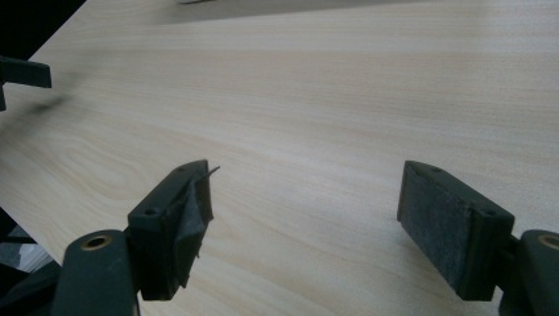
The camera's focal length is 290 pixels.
1. What's the camera's distance to the spot at pixel (220,221) in millimeters? Digits only.
152
2. What's the camera's distance to the spot at pixel (408,120) in millimeters? Digits only.
143
3. What's the camera's distance to the spot at pixel (143,163) in millimeters? Digits only.
199
